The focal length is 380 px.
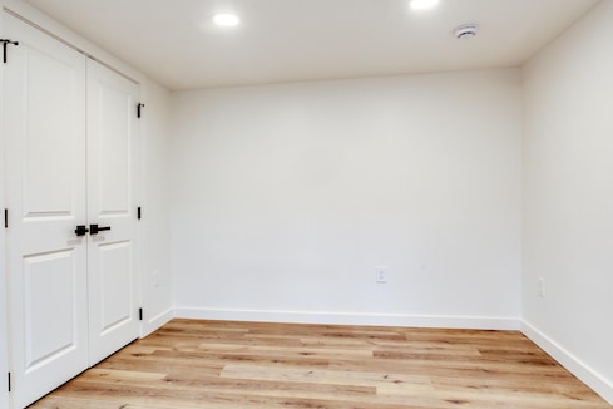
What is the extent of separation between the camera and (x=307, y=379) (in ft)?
7.31

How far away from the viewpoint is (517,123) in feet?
10.2

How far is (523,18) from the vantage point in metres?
2.24

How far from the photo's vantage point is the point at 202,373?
227 centimetres

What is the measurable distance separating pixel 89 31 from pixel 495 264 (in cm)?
334

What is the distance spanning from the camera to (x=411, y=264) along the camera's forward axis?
3190 millimetres

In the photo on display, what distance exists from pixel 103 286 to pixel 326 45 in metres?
2.18

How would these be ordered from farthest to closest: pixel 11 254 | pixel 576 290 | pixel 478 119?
pixel 478 119 → pixel 576 290 → pixel 11 254

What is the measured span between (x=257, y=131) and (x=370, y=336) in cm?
195

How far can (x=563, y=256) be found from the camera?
250 cm

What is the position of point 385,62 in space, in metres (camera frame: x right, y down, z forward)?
(0.57, -1.05, 2.84)

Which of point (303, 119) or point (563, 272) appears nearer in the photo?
point (563, 272)

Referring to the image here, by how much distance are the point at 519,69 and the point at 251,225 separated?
2.49 metres

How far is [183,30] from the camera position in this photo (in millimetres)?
2193

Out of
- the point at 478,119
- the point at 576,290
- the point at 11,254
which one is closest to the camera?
the point at 11,254

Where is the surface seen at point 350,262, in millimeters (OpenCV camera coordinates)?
(362, 499, 3241)

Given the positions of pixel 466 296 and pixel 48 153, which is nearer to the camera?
pixel 48 153

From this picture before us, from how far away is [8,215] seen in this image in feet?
5.49

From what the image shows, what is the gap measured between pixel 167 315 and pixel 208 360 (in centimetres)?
98

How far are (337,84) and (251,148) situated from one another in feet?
3.02

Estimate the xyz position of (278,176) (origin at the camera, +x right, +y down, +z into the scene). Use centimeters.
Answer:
(-25, -25, 328)

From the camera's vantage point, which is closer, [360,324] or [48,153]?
[48,153]

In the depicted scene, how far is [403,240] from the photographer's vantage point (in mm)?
3193
